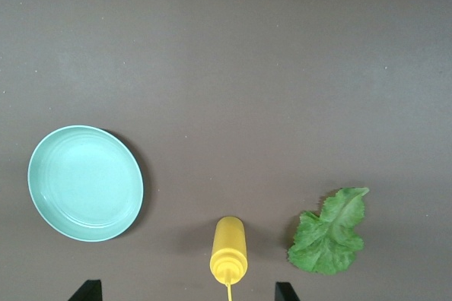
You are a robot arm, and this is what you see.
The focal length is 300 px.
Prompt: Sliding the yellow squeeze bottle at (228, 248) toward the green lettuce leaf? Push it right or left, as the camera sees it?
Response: Right

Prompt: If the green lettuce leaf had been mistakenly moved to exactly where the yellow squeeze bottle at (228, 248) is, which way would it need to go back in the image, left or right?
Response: Right

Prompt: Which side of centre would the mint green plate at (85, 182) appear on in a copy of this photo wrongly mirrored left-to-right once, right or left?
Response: Right

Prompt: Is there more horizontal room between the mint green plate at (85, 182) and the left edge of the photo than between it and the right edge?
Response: No

